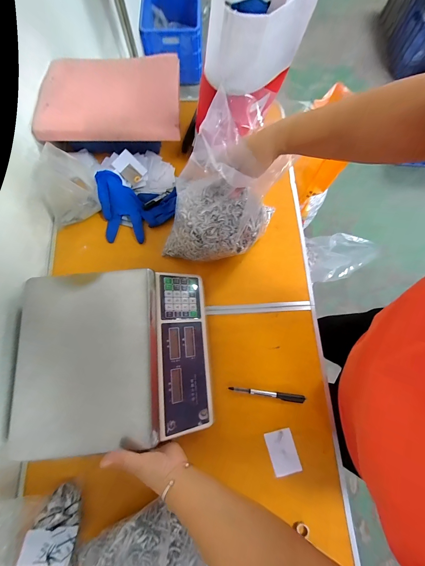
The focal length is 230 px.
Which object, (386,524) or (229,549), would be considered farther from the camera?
(229,549)

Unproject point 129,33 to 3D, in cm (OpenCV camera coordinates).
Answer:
(-35.9, -108.0, 98.2)

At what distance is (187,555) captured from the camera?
1.134 feet

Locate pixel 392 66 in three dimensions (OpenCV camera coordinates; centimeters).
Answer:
(103.1, -124.4, 129.8)

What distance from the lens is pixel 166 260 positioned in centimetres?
53.7

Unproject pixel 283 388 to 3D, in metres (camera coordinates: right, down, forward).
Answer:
(0.144, 0.216, 0.462)

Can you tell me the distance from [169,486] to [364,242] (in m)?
0.94

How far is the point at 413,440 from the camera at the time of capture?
0.18m

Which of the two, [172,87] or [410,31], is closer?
[172,87]

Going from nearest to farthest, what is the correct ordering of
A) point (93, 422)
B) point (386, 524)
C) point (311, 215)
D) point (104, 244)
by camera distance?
point (386, 524), point (93, 422), point (104, 244), point (311, 215)

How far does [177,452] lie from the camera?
14.26 inches

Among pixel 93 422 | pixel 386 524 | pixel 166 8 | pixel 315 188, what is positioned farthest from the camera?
pixel 166 8

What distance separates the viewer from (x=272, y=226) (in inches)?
21.79

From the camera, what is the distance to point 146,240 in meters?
0.55

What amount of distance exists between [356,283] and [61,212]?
128.5cm

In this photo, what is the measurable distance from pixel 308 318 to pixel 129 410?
393 millimetres

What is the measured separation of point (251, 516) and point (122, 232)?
1.821ft

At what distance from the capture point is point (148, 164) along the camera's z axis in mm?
568

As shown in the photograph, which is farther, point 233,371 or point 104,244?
point 104,244

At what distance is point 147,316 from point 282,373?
29.7cm

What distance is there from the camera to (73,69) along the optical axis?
54.8 cm

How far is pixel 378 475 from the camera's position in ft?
0.68

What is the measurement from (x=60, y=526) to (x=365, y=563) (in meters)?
0.49
